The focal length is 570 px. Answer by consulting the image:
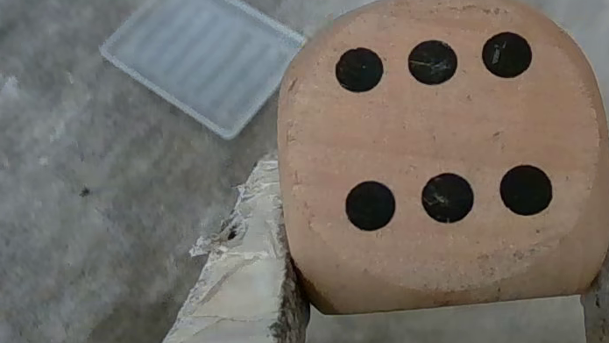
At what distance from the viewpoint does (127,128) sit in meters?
0.839

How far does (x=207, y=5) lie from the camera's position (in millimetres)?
893

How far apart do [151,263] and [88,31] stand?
1.304 feet

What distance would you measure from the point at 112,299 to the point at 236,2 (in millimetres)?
458

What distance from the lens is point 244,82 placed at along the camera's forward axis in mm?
825

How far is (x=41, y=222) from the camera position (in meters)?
0.812

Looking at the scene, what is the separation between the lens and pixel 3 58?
0.943 metres

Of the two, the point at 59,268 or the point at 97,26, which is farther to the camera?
the point at 97,26

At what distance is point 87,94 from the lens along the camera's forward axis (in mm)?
879

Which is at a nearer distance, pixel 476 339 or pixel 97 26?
pixel 476 339

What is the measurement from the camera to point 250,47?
845 mm

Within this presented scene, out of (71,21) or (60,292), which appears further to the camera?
(71,21)

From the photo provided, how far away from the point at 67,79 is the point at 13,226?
0.228 m

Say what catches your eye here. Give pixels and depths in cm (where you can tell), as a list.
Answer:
- beige die [445, 151]
- grey rug [3, 170]: 85.9 cm

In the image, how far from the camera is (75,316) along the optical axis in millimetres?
746

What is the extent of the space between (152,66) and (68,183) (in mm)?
203

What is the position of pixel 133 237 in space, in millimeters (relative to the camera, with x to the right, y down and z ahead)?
(-219, 87, 770)

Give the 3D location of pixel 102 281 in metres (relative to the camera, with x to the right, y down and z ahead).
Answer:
(-0.253, 0.141, 0.757)
